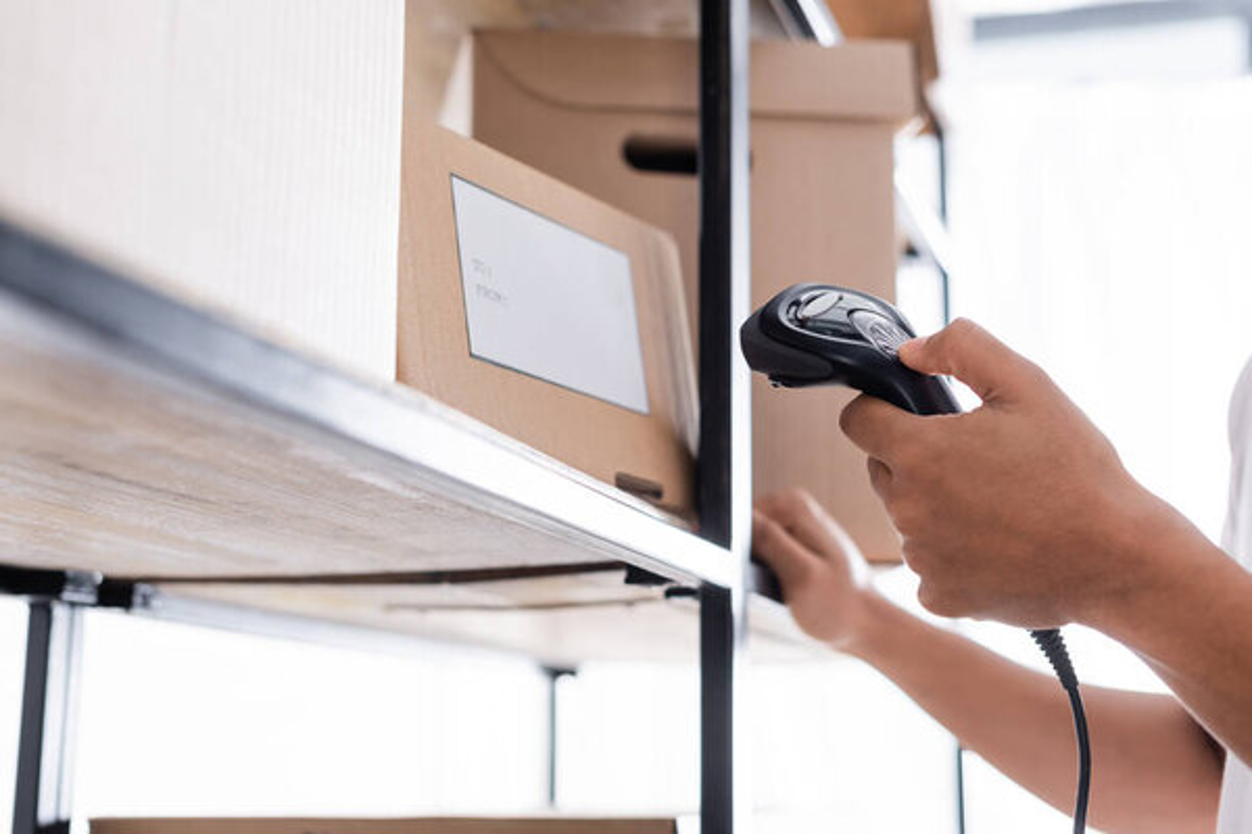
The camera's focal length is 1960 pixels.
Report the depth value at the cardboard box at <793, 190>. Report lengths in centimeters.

approximately 123.6cm

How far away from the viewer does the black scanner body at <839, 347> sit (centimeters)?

approximately 92.7cm

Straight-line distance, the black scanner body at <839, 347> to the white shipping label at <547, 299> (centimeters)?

approximately 16.0cm

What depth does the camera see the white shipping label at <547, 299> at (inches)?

approximately 39.3in

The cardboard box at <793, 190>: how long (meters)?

approximately 0.375m

